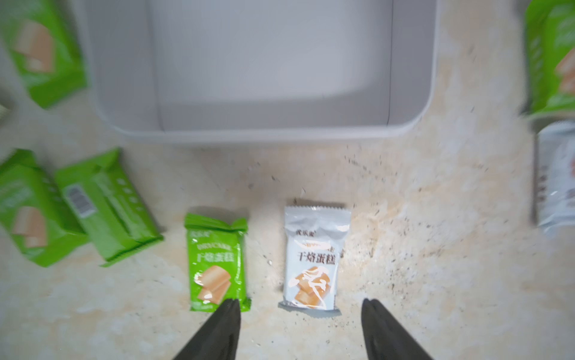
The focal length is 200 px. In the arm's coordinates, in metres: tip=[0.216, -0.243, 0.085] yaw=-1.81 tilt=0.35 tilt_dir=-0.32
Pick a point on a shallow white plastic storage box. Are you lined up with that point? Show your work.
Shallow white plastic storage box: at (214, 71)
Where the gripper would land: (289, 240)
Offset right in the picture: about -0.056 m
Offset up in the picture: about 0.125 m
Picture right, in the arm's axes = (cos(yaw), sin(yaw)) = (cos(-1.81), sin(-1.81)) = (-0.237, -0.972)
Picture up, in the arm's axes = (-sin(yaw), cos(yaw)) = (0.972, -0.237)
Move = offset right * picture right + offset up * picture up = -0.056 * (-0.237, -0.972) + 0.125 * (0.972, -0.237) = (0.135, 0.025) m
Goal = tip + move = (0.216, -0.243) + (0.135, 0.025) = (0.351, -0.218) m
Distance to move = sqrt(0.135^2 + 0.025^2) = 0.137 m
Lined up (within 0.02 m)? 0.137 >= 0.02, so no
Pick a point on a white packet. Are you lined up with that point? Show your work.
White packet: at (316, 225)
Where the gripper would land: (289, 240)
Offset right in the picture: about 0.022 m
Offset up in the picture: about 0.012 m
Picture right, in the arm's axes = (cos(yaw), sin(yaw)) = (cos(-1.81), sin(-1.81)) = (-0.237, -0.972)
Picture up, in the arm's axes = (-sin(yaw), cos(yaw)) = (0.972, -0.237)
Move = offset right * picture right + offset up * picture up = 0.022 * (-0.237, -0.972) + 0.012 * (0.972, -0.237) = (0.006, -0.024) m
Goal = tip + move = (0.216, -0.243) + (0.006, -0.024) = (0.222, -0.267) m
Distance to move = sqrt(0.006^2 + (-0.024)^2) = 0.025 m
Lined up (within 0.02 m)? 0.025 >= 0.02, so no
